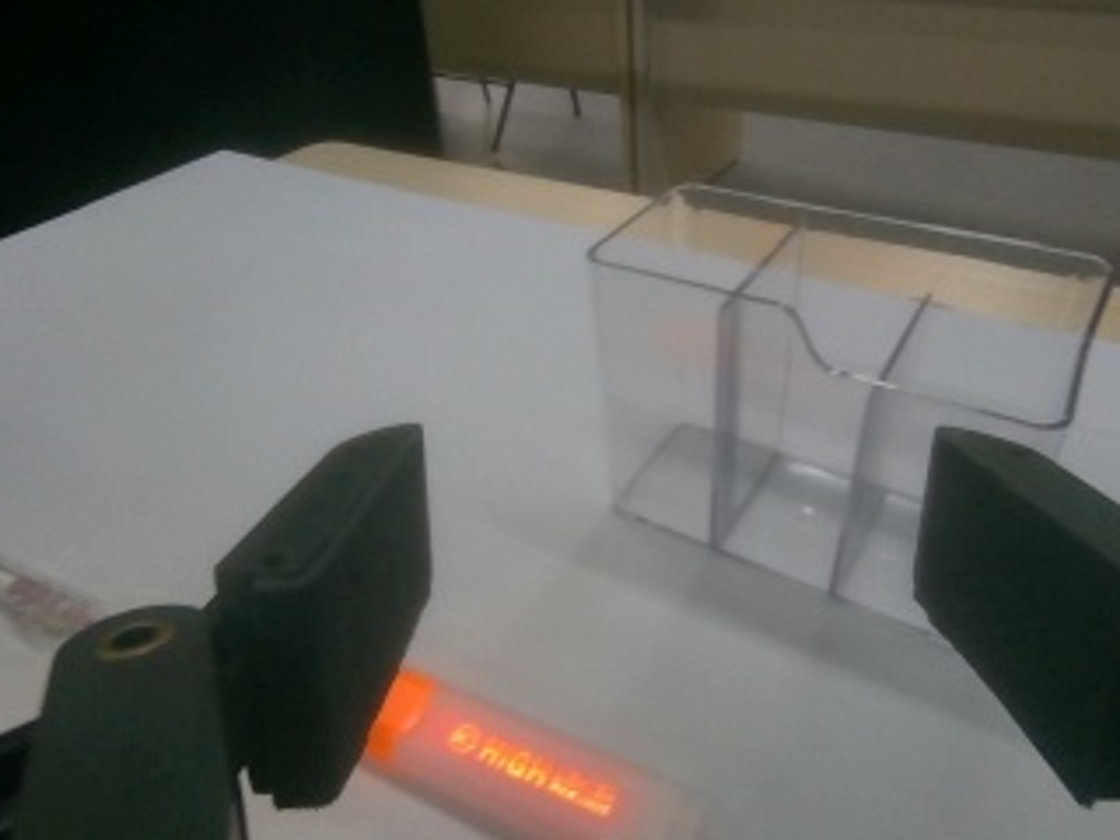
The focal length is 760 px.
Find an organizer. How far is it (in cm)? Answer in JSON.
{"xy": [736, 337], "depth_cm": 20.2}
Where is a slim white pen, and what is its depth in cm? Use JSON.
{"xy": [47, 607], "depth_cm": 25.7}
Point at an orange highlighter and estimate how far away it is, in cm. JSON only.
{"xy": [505, 771], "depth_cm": 19.0}
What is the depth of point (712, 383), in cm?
21.5
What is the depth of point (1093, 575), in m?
0.07
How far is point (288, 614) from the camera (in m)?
0.06
